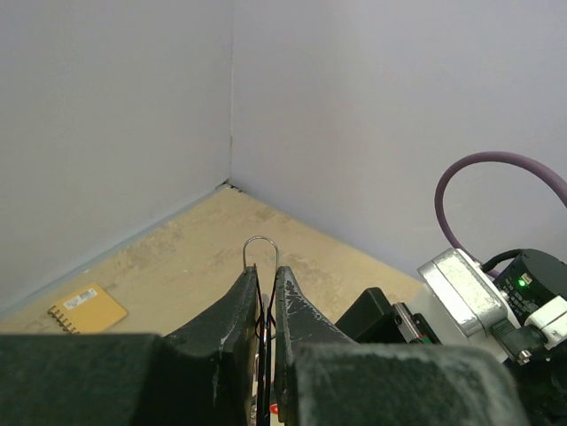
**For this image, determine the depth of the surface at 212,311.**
93mm

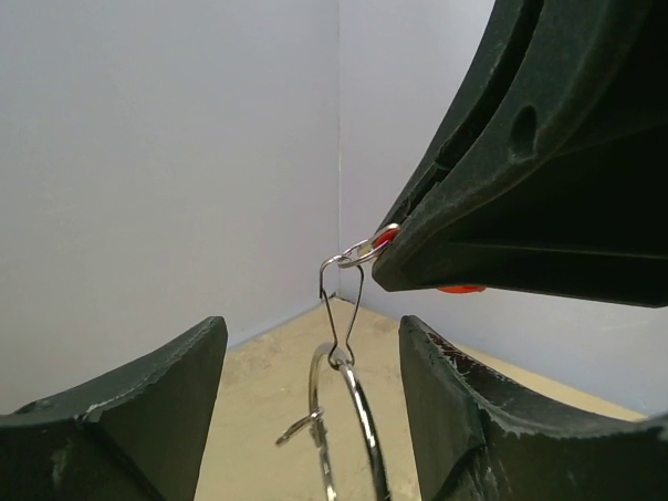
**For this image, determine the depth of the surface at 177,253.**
670mm

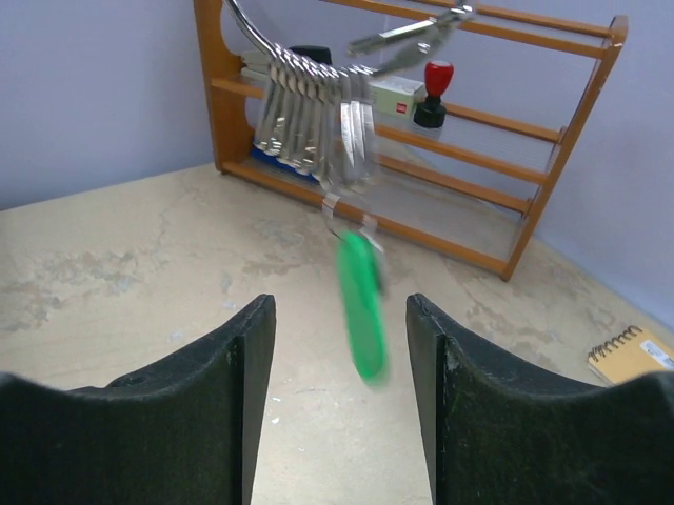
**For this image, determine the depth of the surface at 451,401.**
90mm

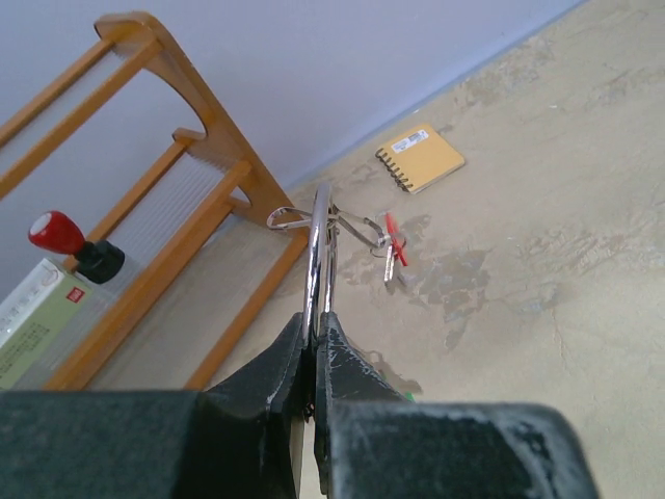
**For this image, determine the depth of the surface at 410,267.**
459mm

